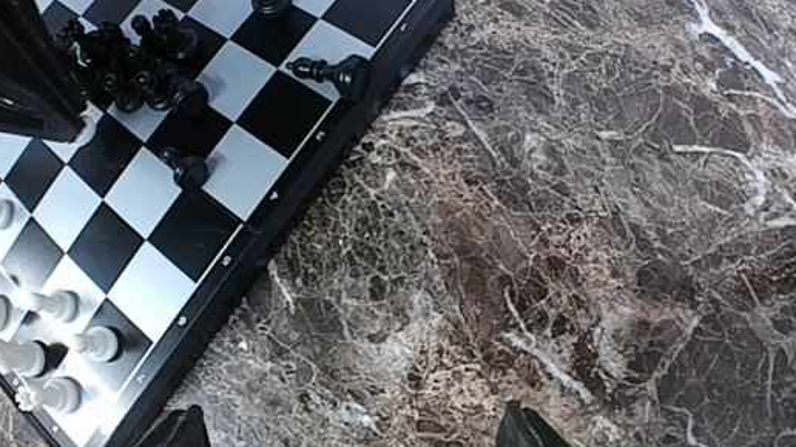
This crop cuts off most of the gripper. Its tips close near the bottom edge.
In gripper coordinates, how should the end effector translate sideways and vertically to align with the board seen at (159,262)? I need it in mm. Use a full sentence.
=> Aligning the claw with the board seen at (159,262) in the end effector's frame takes 82 millimetres to the left and 41 millimetres down.
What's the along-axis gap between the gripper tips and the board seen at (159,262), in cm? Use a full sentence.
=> The forward offset of the board seen at (159,262) from the gripper's fingertips along the gripper's axis is 11.4 centimetres.
